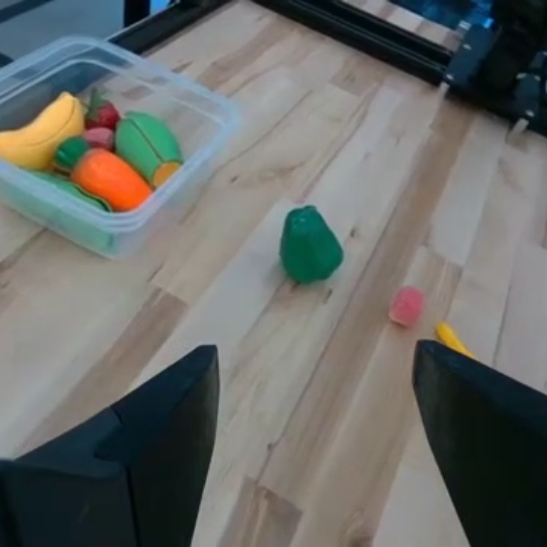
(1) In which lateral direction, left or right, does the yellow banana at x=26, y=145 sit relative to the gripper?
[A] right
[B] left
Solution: [B]
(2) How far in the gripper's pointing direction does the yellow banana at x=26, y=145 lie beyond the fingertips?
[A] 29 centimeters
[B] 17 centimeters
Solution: [A]
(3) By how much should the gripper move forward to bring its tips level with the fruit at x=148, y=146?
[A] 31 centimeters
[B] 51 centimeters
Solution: [A]
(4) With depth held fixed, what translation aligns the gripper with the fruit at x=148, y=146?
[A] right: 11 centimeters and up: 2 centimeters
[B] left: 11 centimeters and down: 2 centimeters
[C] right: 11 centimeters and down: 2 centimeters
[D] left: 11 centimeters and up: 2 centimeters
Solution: [D]
